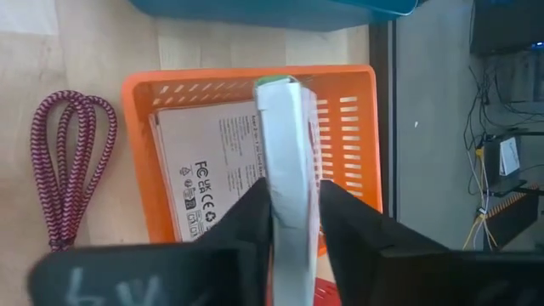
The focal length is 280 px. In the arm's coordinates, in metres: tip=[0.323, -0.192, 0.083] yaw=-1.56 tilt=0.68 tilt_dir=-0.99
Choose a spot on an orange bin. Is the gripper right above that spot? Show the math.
Orange bin: at (138, 153)
Going straight down, the gripper lands at: (220, 178)
Gap right in the image ≈ -0.052 m
Gap up in the image ≈ 0.017 m
Image right, in the arm's axes = (cos(yaw), sin(yaw)) = (cos(-1.56), sin(-1.56)) = (0.011, -1.000)
Image up, in the arm's axes = (-sin(yaw), cos(yaw)) = (1.000, 0.011)
Move = gap right * image right + gap up * image up = -0.052 * (0.011, -1.000) + 0.017 * (1.000, 0.011) = (0.016, 0.052) m
New position = tip + move = (0.323, -0.192) + (0.016, 0.052) = (0.339, -0.140) m
Length of the move = sqrt(0.016^2 + 0.052^2) = 0.054 m
Lined up (within 0.02 m)? 0.054 >= 0.02, so no
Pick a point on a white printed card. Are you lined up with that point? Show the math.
White printed card: at (284, 127)
Going straight down, the gripper lands at: (220, 178)
Gap right in the image ≈ -0.023 m, after correcting for the viewing angle (in raw pixels, the point is right of the landing spot)
Gap up in the image ≈ 0.025 m
Image right, in the arm's axes = (cos(yaw), sin(yaw)) = (cos(-1.56), sin(-1.56)) = (0.011, -1.000)
Image up, in the arm's axes = (-sin(yaw), cos(yaw)) = (1.000, 0.011)
Move = gap right * image right + gap up * image up = -0.023 * (0.011, -1.000) + 0.025 * (1.000, 0.011) = (0.025, 0.023) m
New position = tip + move = (0.323, -0.192) + (0.025, 0.023) = (0.348, -0.169) m
Length of the move = sqrt(0.025^2 + 0.023^2) = 0.034 m
Lined up (within 0.02 m)? 0.034 >= 0.02, so no
